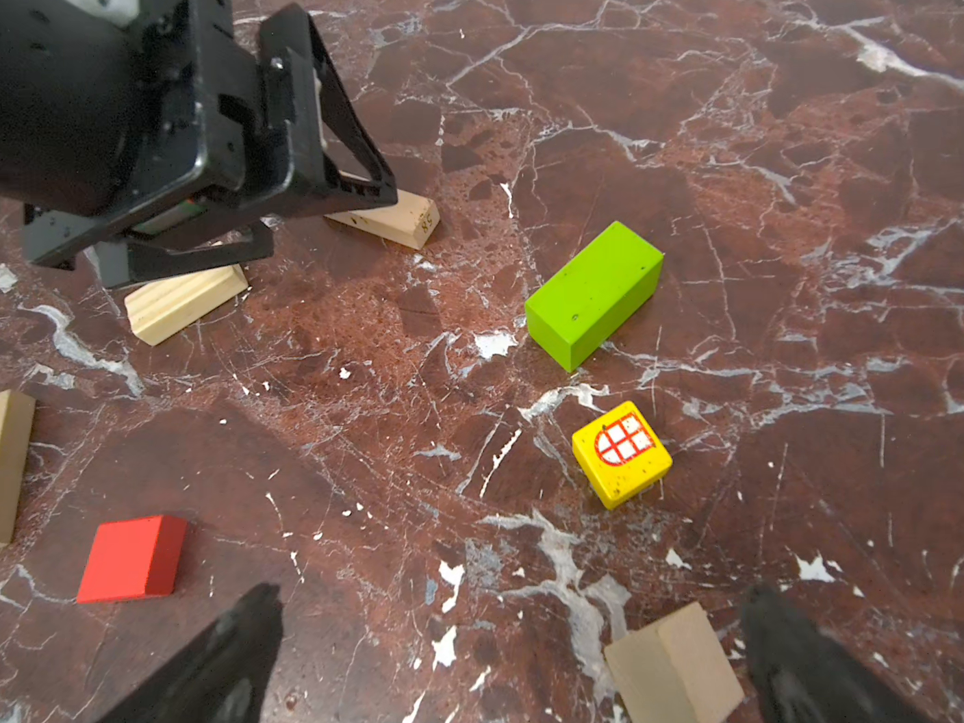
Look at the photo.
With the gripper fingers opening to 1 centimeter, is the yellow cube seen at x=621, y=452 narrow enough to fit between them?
No.
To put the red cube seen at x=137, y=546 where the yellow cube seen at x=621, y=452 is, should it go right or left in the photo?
Right.
